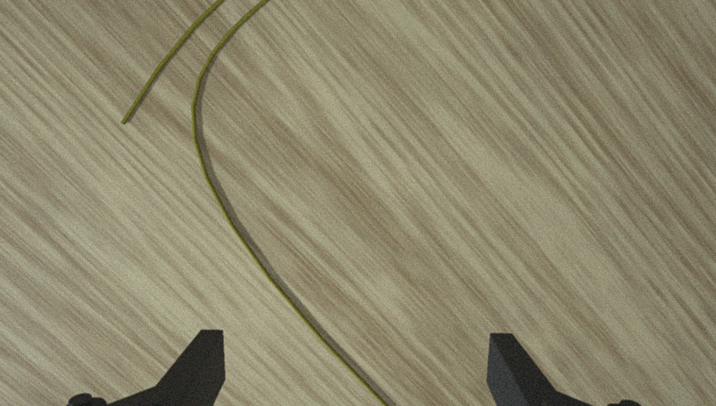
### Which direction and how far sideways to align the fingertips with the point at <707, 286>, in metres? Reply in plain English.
The side-to-side move that centers the gripper on the point at <707, 286> is 0.273 m to the right.

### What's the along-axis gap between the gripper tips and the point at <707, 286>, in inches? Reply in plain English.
The forward offset of the point at <707, 286> from the gripper's fingertips along the tool axis is 9.3 in.

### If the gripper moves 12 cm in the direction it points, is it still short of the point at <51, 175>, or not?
Yes.

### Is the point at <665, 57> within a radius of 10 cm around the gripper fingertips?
No.

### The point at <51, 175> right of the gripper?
No.

